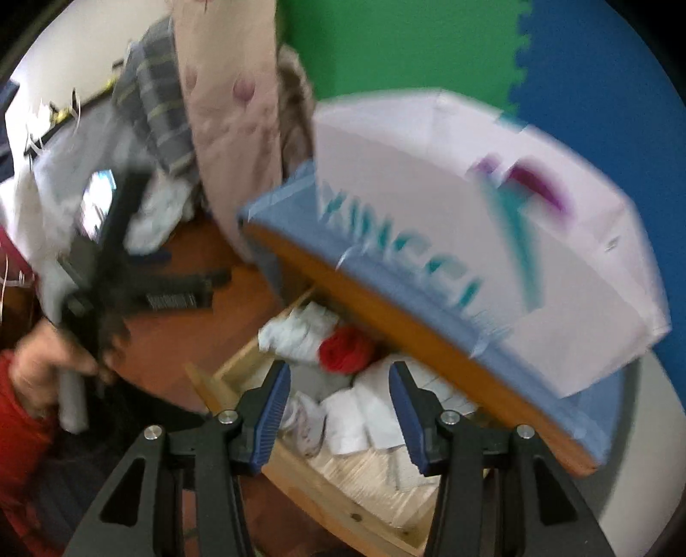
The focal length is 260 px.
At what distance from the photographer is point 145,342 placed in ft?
2.277

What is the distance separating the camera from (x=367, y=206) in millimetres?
199

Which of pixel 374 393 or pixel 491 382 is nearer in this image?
pixel 491 382

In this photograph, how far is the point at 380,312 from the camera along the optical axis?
208mm

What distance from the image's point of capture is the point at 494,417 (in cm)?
16.7

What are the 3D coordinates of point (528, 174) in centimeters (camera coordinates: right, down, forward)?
(12.6, -8.0, 12.7)

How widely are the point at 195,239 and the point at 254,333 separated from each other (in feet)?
1.829

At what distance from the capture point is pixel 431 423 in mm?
77

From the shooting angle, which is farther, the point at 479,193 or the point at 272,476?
the point at 272,476

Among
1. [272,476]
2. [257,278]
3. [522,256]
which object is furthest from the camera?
[257,278]

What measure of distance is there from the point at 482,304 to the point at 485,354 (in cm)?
3.6

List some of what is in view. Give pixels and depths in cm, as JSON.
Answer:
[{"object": "drawer", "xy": [240, 377], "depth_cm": 36.0}]

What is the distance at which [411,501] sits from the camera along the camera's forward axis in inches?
11.00

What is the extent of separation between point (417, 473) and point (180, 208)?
3.737 ft

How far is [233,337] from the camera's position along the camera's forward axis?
71.8cm

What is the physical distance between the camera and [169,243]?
3.160 ft

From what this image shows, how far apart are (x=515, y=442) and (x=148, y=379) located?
2.880 ft

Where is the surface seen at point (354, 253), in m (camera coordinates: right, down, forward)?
(0.013, -0.035, 0.217)
